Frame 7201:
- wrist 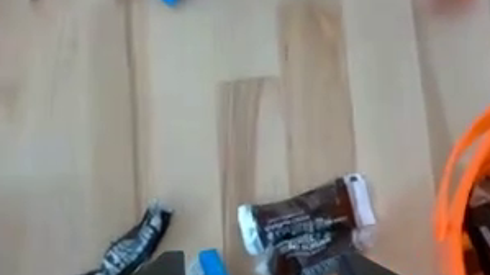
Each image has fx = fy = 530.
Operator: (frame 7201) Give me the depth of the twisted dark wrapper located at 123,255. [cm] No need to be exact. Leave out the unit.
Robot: 32
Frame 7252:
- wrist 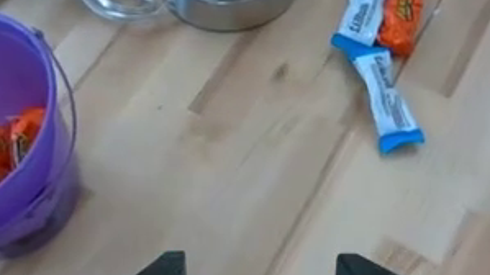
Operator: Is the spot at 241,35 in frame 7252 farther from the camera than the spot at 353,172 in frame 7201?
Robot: yes
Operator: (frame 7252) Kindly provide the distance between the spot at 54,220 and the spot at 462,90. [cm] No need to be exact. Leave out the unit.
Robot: 33
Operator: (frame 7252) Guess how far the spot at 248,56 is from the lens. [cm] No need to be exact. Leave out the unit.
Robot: 45
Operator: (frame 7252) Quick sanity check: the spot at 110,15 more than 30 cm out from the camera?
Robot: yes
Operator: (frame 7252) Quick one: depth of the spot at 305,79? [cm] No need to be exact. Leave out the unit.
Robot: 44
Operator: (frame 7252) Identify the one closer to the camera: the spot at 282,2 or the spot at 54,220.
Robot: spot at 54,220
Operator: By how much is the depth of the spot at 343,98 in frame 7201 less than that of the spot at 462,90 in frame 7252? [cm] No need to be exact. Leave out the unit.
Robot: 9
